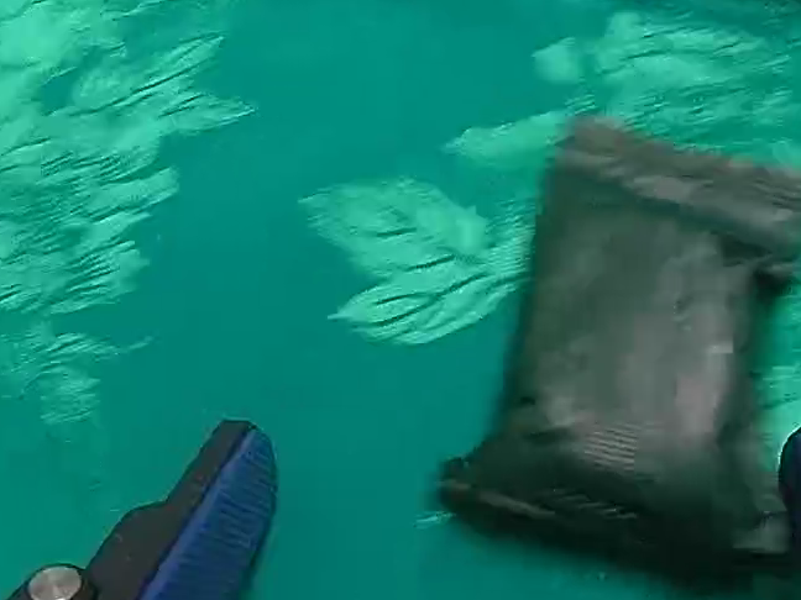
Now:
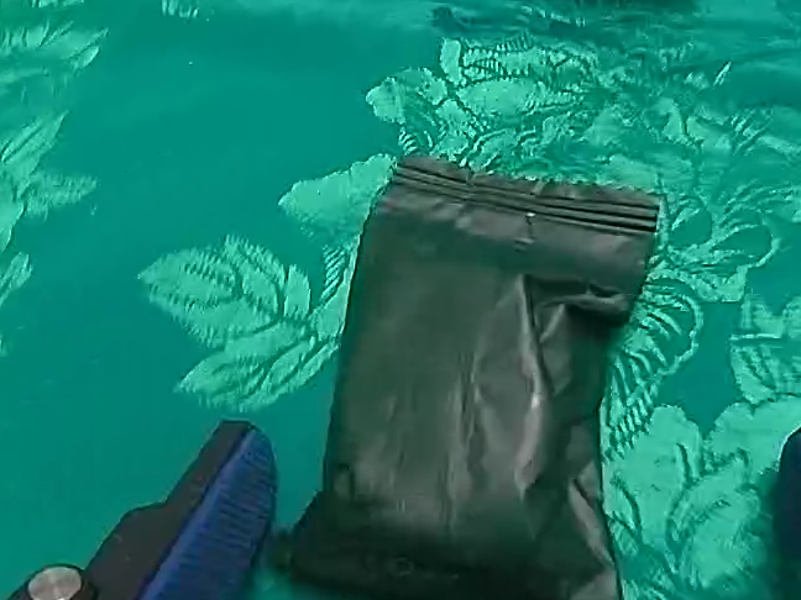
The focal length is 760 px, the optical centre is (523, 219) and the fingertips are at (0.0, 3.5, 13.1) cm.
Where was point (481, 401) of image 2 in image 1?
[668, 349]
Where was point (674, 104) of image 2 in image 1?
out of view
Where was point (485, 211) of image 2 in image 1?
[659, 174]
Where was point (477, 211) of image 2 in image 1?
[652, 173]
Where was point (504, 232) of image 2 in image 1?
[677, 196]
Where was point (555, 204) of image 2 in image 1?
[726, 174]
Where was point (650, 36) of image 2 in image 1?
out of view
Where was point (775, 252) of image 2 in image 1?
out of view
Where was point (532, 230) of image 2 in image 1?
[703, 196]
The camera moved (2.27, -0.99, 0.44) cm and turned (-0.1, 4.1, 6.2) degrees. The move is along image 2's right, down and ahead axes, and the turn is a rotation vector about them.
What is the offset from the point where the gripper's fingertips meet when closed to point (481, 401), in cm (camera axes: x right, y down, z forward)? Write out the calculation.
Same point in image 1: (668, 349)
Lens distortion: small
Corrected for the turn = (668, 349) rotated by (0.1, -4.1, -6.2) degrees = (625, 333)
Parallax in x = 625 − 481 = 144 px
Pixels from centre = 625 − 523 = 102 px
Depth = (focal length × move right − pixels from centre × move ahead) ÷ parallax = (760 × 2.27 − 102 × 0.44) ÷ 144 = (1725.2 − 44.88) ÷ 144 = 1680.32 ÷ 144 = 11.7 cm
Right of the camera = (x − centre x) × depth ÷ focal length = (481 − 523) × 11.7 ÷ 760 = -0.6 cm
Down from the camera = (y − centre y) × depth ÷ focal length = (401 − 219) × 11.7 ÷ 760 = 2.8 cm
From the fingertips = (right, down, depth) − fingertips = (-0.6, 2.8, 11.7) − (0.0, 3.5, 13.1) = (-0.6, -0.7, -1.4) cm
If I closed now, would that point be between the fingertips? yes
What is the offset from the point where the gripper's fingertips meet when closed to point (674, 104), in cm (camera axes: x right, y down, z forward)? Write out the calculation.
Same point in image 1: out of view, so can't triangulate
Estimated depth ≈ 17.1 cm
Right of the camera ≈ 3.5 cm
Down from the camera ≈ -2.7 cm
From the fingertips = (right, down, depth) − fingertips = (3.5, -2.7, 17.1) − (0.0, 3.5, 13.1) = (3.5, -6.2, 4.0) cm
If I closed now, would that point be between the fingertips? no
